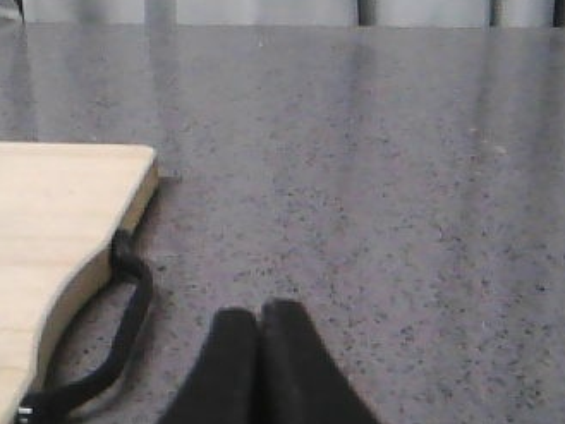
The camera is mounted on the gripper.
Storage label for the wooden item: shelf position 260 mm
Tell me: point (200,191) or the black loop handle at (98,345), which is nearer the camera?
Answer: The black loop handle at (98,345)
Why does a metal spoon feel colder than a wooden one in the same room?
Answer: Metal conducts heat away from your hand faster than wood does.
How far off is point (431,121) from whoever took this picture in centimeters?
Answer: 50.0 centimeters
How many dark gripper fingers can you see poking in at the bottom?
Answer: There are two dark gripper fingers at the bottom.
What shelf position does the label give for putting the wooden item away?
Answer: 260 mm
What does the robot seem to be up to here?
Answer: It may be getting ready to handle the item on the left, but one picture isn't enough to be sure.
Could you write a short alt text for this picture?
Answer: A pale wooden piece with a curved black handle sits on a speckled grey surface, seen from a robot gripper.
